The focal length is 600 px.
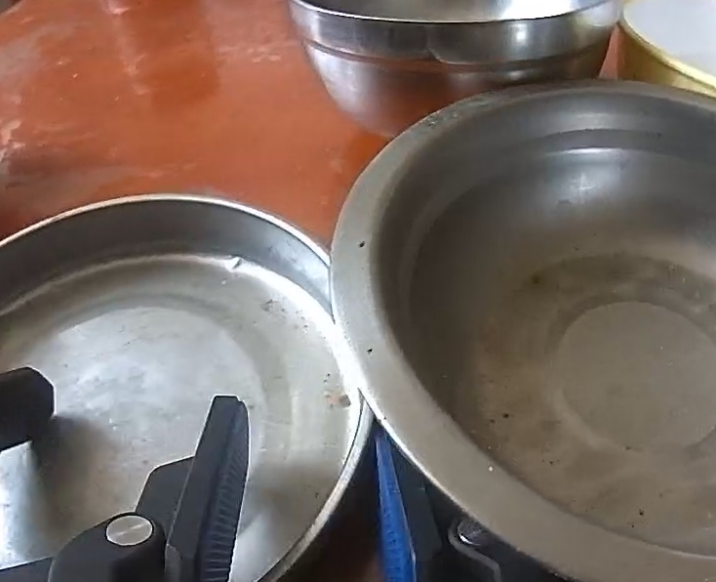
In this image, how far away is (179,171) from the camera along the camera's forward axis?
22.6 cm

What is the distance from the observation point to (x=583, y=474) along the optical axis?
0.401 ft

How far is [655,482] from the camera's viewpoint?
0.118 m

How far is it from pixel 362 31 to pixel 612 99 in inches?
2.85

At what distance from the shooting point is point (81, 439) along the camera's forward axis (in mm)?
139

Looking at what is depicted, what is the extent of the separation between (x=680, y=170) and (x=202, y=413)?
14.2 cm

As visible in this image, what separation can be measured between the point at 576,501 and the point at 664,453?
0.084ft

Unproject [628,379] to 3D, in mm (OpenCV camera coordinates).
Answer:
(67, 22, 138)

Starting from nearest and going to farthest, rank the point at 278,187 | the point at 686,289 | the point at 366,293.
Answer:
the point at 366,293
the point at 686,289
the point at 278,187

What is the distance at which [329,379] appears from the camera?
0.142m

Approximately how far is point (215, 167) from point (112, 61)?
167 mm

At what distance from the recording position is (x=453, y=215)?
5.62 inches

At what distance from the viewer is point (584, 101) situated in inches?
5.85

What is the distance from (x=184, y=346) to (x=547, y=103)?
4.56 inches

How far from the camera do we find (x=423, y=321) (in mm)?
130

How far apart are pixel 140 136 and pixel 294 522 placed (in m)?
0.192

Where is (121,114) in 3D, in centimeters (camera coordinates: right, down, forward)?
(-11.5, -8.6, 26.9)

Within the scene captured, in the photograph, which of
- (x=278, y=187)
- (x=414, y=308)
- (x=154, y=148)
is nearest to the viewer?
(x=414, y=308)

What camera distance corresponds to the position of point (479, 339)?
14.4cm

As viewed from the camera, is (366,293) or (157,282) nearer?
(366,293)

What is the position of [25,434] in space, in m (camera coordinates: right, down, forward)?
(-0.083, 0.037, 0.132)

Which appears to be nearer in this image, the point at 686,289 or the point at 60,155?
the point at 686,289
